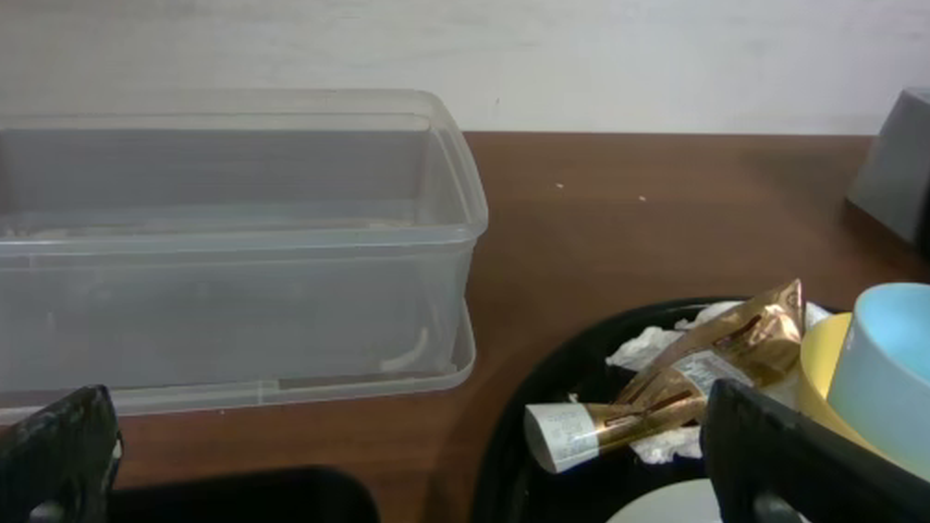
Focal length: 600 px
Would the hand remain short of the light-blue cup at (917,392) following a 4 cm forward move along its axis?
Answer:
Yes
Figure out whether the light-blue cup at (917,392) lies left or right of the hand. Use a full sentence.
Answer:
With respect to the fingers, the light-blue cup at (917,392) is located on the right.
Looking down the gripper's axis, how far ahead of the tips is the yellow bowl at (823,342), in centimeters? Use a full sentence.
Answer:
Along where the gripper points, the separation between its tips and the yellow bowl at (823,342) is 16.6 cm.
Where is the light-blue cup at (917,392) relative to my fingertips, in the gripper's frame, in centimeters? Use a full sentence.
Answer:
Measured from the fingertips in the gripper's own frame, the light-blue cup at (917,392) lies 18.9 cm to the right, 8.9 cm down and 9.8 cm forward.
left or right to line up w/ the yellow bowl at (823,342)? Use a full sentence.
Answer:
To center on the yellow bowl at (823,342), the arm must translate right.
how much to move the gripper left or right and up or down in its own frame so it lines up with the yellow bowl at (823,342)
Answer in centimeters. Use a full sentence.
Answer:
The sideways and vertical offset from the gripper's axis to the yellow bowl at (823,342) is 20.5 cm to the right and 12.1 cm down.
